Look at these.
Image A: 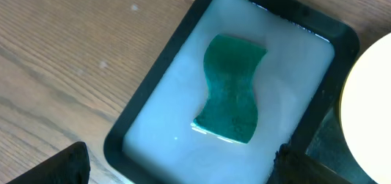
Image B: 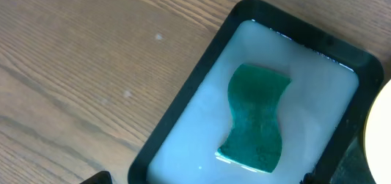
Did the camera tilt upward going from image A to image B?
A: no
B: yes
B
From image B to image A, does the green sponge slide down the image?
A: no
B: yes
A
